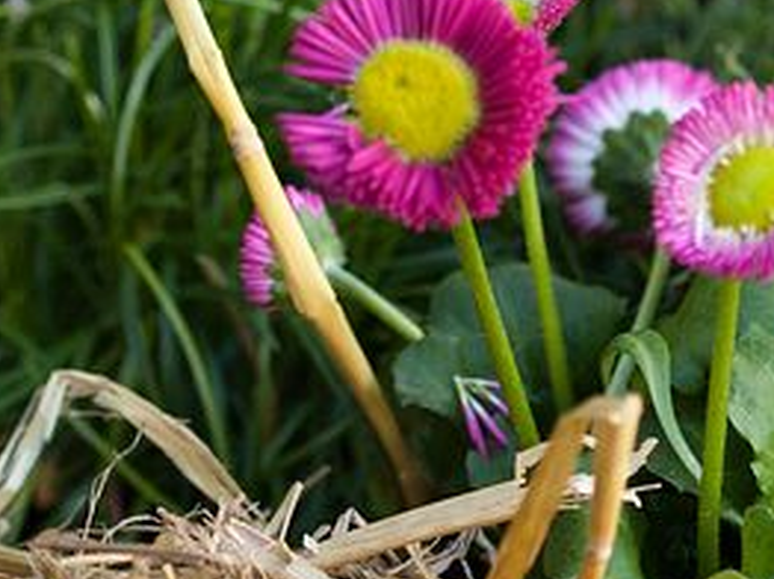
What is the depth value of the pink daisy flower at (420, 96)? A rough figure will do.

25 inches

